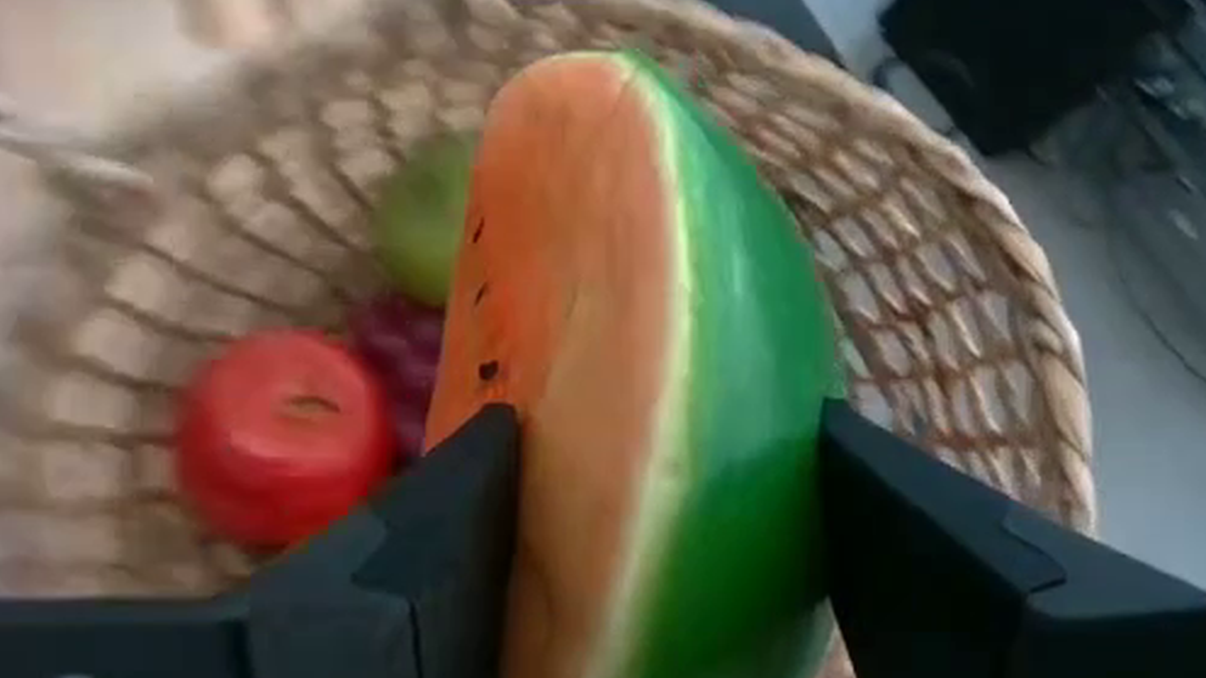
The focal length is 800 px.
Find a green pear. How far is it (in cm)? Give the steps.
Location: (419, 217)
Endpoints: (404, 292), (434, 140)
Size in pixels = √((434 − 404)² + (292 − 140)²) = 155 px
Physical size ≈ 6.6 cm
Distance from the camera = focal length × physical size / size in pixels = 800 × 6.6 / 155 = 34.1 cm
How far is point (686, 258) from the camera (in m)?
0.083
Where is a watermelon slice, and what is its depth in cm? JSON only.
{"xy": [640, 324], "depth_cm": 8.3}
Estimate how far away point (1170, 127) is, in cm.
252.4
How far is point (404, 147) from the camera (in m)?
0.327
